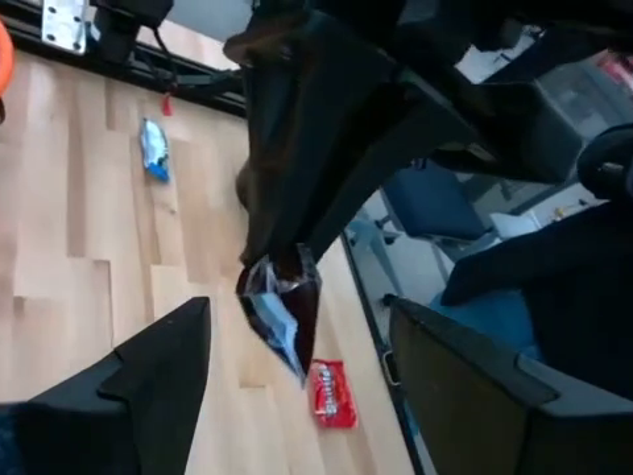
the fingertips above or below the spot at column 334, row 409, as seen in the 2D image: above
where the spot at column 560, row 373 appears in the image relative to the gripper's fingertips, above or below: below
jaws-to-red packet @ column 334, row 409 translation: 71 mm to the right, 298 mm down, 303 mm forward
